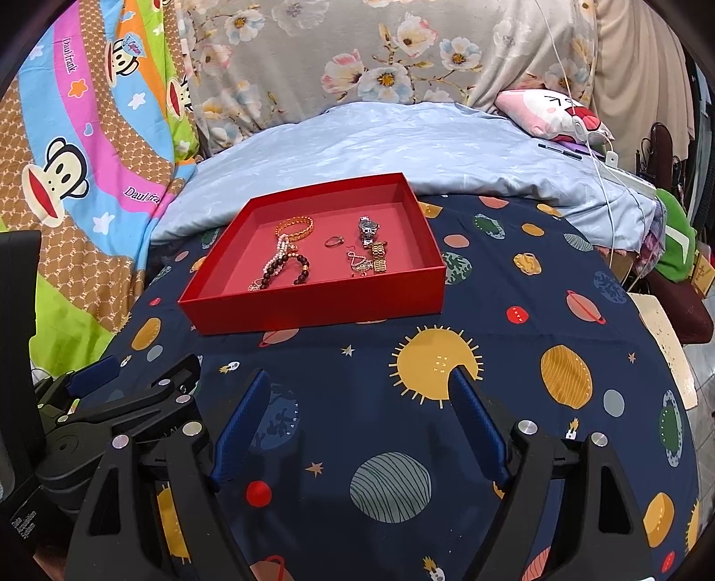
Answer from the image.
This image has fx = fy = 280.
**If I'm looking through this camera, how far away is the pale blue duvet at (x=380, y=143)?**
It's 0.584 m away.

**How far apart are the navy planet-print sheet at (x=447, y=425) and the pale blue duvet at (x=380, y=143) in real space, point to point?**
It comes to 0.621 m.

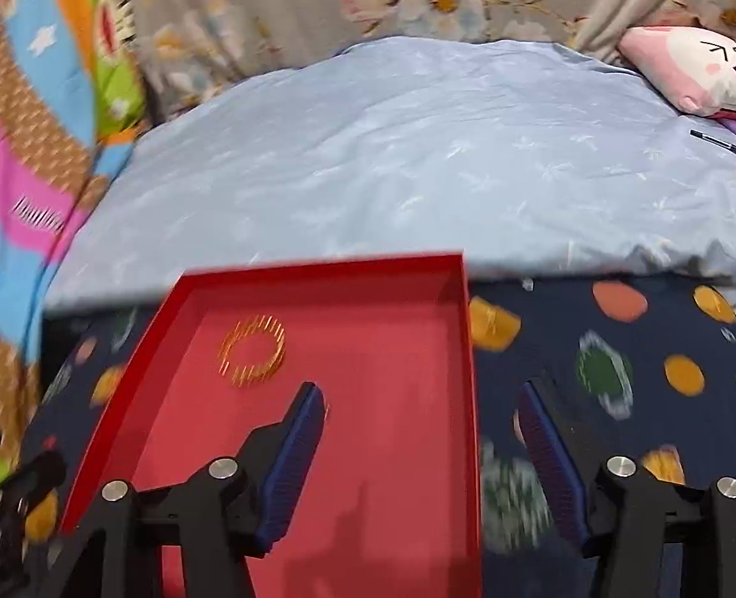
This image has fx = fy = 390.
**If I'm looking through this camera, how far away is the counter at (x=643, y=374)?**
It's 0.220 m away.

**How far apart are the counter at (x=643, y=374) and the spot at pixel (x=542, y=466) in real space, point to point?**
It comes to 0.197 m.

